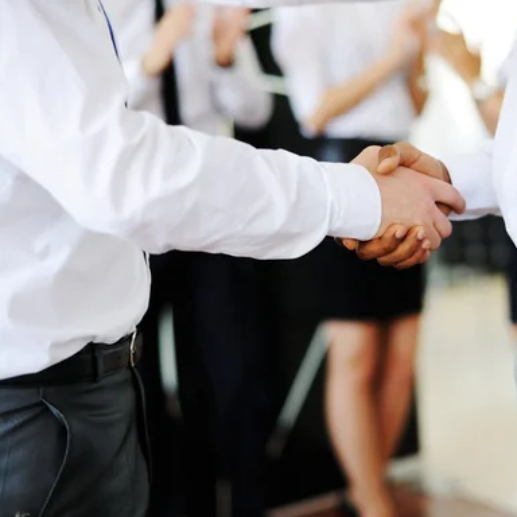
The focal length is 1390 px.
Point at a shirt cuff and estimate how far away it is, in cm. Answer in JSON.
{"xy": [353, 202], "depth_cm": 165.9}
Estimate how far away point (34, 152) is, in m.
1.529
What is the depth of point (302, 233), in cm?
162.9
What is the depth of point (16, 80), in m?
1.523
